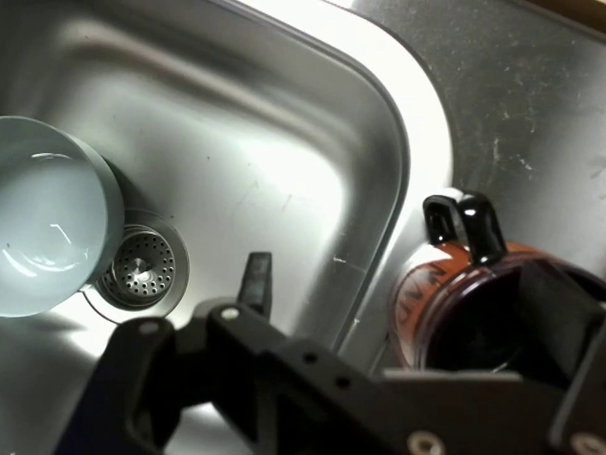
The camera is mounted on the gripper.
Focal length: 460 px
### At what distance from the camera does the pale bowl at x=12, y=222 appear in millimeters? Roughly is fine.
Along the camera's viewing axis, the pale bowl at x=12, y=222 is 476 mm out.

### Estimate the distance that separates the sink at x=428, y=133 and the pale bowl at x=12, y=222. (Unit: millimeters) Roughly is fine.
The distance of the sink at x=428, y=133 from the pale bowl at x=12, y=222 is about 426 mm.

### Estimate the distance from the camera to the spot at x=142, y=186. (Unit: millimeters) Roughly is fine.
The camera is separated from the spot at x=142, y=186 by 470 mm.

### From the camera, how far is the drain at x=144, y=268 in millimeters? Roughly is fine.
Judging by eye, the drain at x=144, y=268 is 473 mm from the camera.

